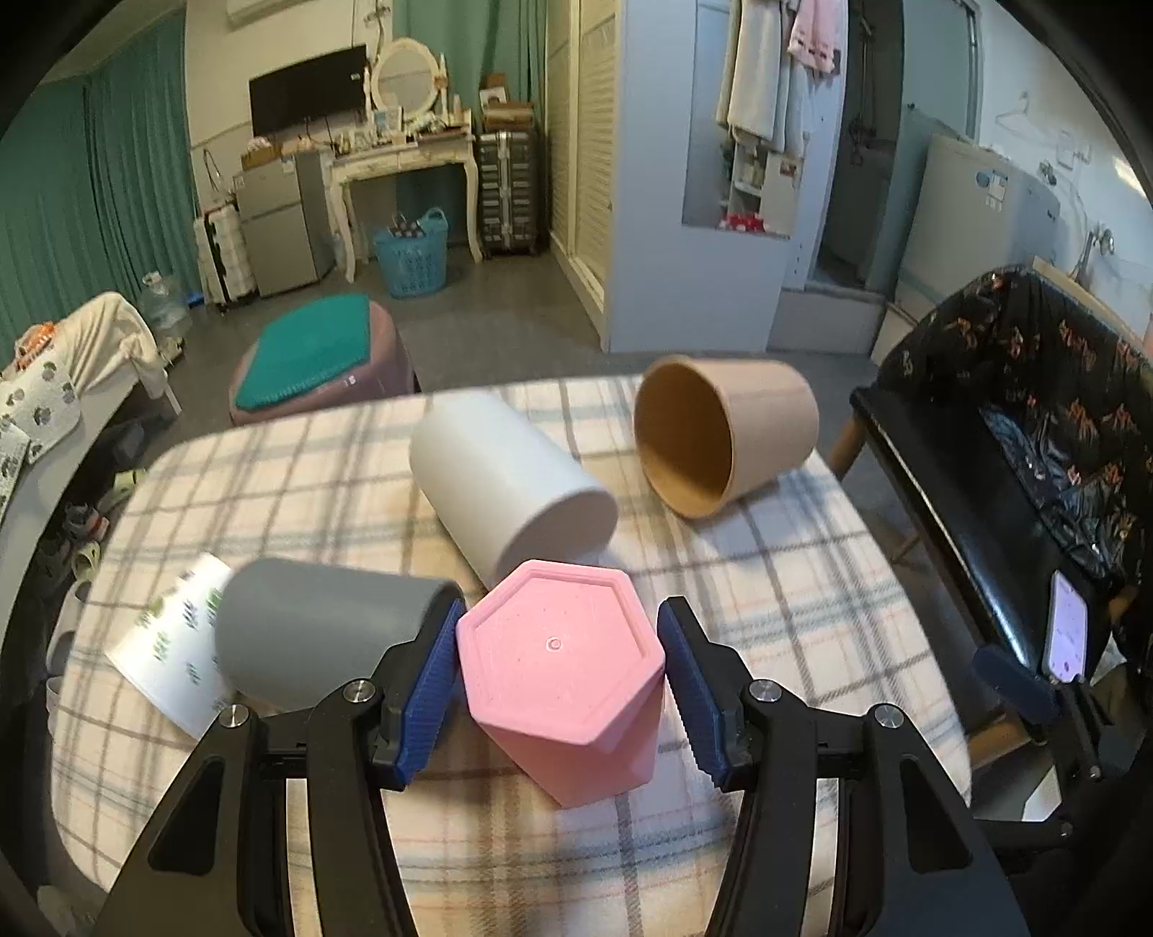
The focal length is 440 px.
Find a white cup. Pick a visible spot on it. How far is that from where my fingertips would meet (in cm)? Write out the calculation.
Where the fingertips would meet: at (559, 609), depth ≈ 13.1 cm
White cup: at (504, 491), depth ≈ 17.8 cm
Ahead = object depth − fingertip depth = 17.8 − 13.1 = 4.7 cm
Right of the fingertips ≈ -2.2 cm
Down from the fingertips ≈ -3.6 cm
Total distance = √(ahead² + right² + down²) = √(4.7² + (-2.2)² + (-3.6)²) = 6.3 cm
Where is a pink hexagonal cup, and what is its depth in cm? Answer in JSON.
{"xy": [566, 684], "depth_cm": 9.8}
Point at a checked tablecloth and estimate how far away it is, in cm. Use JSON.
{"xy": [757, 576], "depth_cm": 22.3}
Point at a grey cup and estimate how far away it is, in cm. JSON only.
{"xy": [324, 635], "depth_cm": 13.1}
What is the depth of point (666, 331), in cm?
132.9
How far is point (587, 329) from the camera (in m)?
1.51
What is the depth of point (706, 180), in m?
0.98
